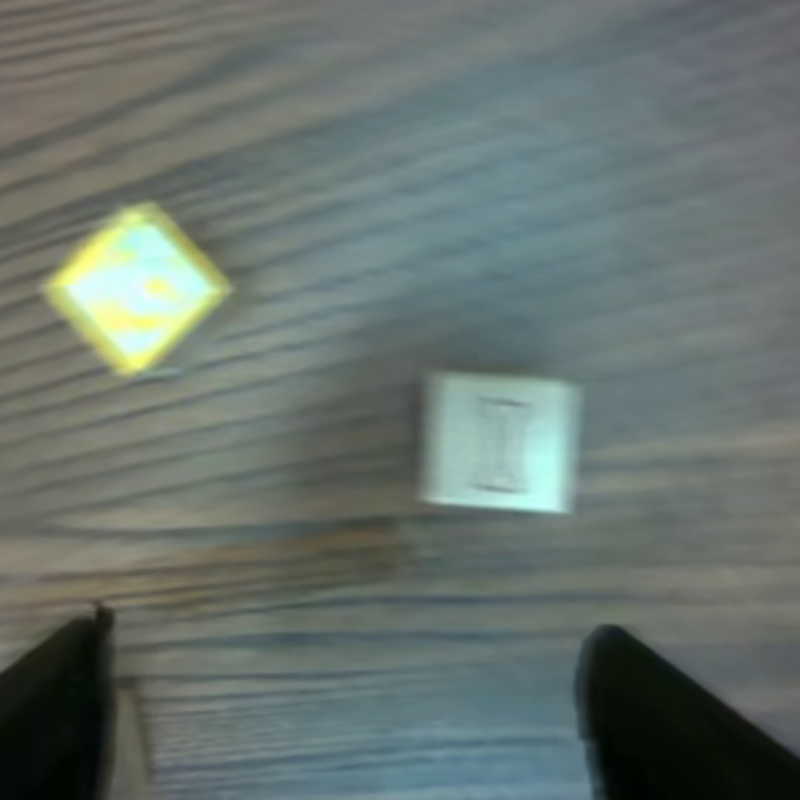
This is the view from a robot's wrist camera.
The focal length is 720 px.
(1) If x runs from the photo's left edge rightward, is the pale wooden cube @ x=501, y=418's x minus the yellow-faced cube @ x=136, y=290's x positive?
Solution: yes
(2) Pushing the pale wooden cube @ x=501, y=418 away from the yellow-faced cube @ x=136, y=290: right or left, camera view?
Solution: right
